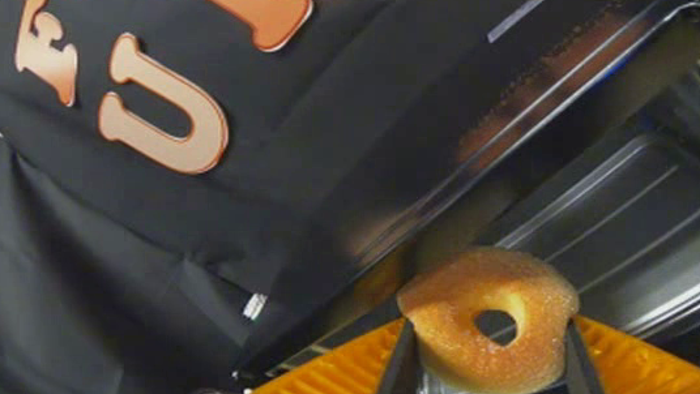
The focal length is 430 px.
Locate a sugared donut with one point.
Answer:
(490, 321)

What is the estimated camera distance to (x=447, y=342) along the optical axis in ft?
0.42

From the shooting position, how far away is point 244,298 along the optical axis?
2.923 feet

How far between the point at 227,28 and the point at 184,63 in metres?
0.11

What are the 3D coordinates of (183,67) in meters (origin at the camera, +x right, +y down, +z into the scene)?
(-0.285, -0.225, 0.627)

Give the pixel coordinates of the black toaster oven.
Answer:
(688, 119)

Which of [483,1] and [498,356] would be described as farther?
[483,1]

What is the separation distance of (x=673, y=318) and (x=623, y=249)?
63 mm

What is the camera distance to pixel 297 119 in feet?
2.07

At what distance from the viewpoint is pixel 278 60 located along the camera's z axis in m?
0.58

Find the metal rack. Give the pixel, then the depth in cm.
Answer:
(649, 223), 19.4 cm

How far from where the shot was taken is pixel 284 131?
2.132ft

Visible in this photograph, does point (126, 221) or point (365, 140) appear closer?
point (365, 140)

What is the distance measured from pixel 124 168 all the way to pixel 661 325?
909 millimetres

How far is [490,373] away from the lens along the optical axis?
0.12m

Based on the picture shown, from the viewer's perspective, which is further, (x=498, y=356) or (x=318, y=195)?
(x=318, y=195)

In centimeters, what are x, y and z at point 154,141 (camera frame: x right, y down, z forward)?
(-37.6, -10.7, 73.8)

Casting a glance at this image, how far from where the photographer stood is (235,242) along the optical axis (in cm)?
84.7

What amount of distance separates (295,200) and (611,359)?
0.66m

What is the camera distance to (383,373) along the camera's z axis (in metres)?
0.11
